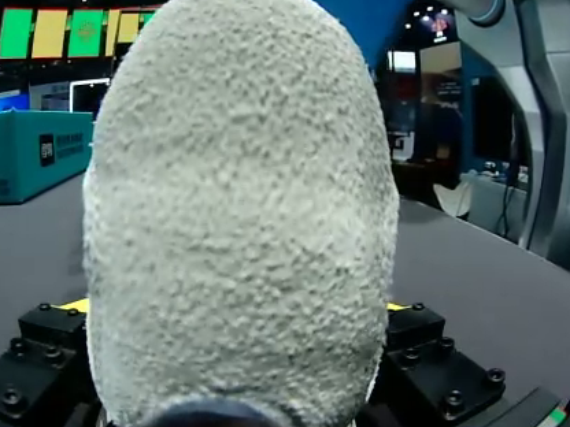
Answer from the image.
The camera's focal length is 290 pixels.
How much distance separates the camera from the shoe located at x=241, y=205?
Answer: 0.047 meters.
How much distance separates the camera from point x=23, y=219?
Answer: 0.242 meters.
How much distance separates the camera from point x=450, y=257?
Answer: 0.242 meters.
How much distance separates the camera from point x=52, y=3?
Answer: 2.877 meters.
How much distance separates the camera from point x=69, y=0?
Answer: 3.005 meters.
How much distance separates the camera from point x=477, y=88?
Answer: 0.998 meters.
